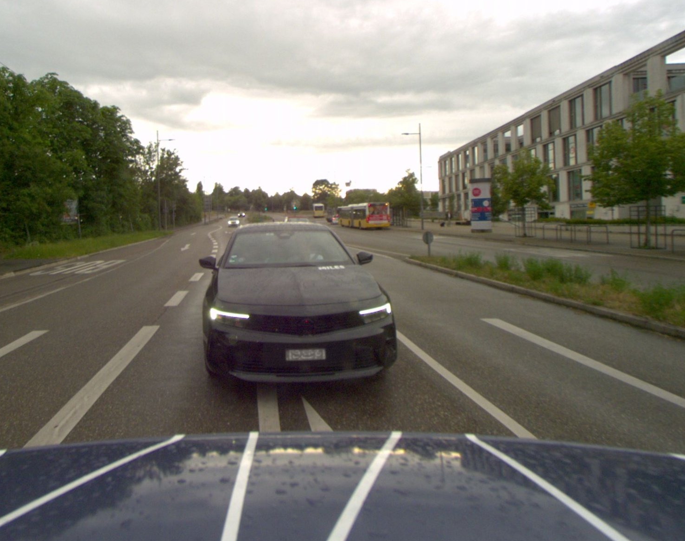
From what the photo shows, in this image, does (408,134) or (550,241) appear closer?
(550,241)

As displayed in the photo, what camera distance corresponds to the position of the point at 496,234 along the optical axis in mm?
31909

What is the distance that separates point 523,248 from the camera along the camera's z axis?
76.4ft

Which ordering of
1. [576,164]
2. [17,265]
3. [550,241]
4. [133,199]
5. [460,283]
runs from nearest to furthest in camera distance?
[460,283], [17,265], [550,241], [133,199], [576,164]

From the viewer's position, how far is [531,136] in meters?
60.7

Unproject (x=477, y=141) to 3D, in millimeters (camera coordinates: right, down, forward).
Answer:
(22648, -23122, 78809)

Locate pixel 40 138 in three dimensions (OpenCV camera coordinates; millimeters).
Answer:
(-20370, -8757, 24114)

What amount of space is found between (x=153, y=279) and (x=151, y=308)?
4.35 metres

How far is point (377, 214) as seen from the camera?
47492 mm

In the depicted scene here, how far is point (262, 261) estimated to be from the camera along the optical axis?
587cm

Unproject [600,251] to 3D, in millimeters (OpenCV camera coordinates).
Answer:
(10344, -975, 20328)

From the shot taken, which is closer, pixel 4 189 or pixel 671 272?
pixel 671 272

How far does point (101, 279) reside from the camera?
11.6 meters

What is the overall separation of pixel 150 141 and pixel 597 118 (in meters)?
54.5

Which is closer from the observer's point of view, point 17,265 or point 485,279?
point 485,279

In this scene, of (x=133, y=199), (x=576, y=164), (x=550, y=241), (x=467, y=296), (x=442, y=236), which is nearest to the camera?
(x=467, y=296)

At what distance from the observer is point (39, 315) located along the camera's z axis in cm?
708

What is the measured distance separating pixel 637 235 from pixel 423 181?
1767 centimetres

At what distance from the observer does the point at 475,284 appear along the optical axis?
10.5 metres

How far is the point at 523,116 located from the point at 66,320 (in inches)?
2628

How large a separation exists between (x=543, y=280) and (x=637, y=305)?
4.19 metres

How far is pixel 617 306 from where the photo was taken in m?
8.12

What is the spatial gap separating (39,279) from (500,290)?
41.7ft
